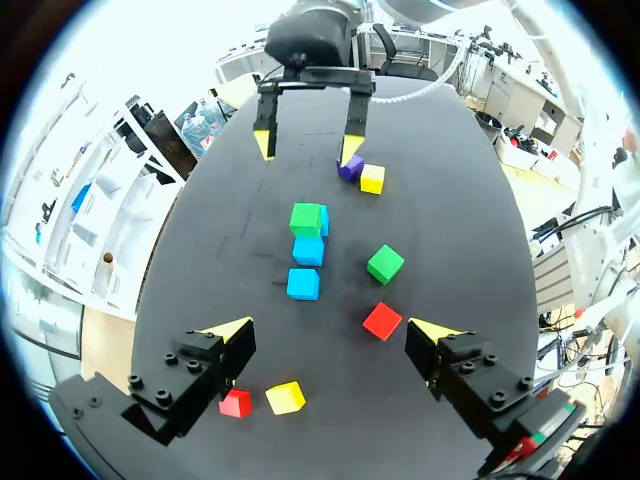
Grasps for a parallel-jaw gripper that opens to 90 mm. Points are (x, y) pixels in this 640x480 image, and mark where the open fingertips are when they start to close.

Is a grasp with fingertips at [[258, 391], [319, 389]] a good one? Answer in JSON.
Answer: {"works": true}

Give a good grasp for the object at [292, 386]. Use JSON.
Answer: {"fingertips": [[271, 383], [306, 409]]}

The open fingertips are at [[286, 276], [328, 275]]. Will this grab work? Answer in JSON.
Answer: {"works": true}

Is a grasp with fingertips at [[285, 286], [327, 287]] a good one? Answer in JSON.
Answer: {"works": true}

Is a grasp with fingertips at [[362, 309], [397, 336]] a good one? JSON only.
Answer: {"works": true}

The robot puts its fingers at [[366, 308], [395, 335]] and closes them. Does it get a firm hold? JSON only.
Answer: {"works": true}

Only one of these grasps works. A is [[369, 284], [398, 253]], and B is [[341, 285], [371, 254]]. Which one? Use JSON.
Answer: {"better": "A", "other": "finger_hits_object"}

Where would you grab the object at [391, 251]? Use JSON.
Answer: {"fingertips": [[375, 294], [390, 244]]}

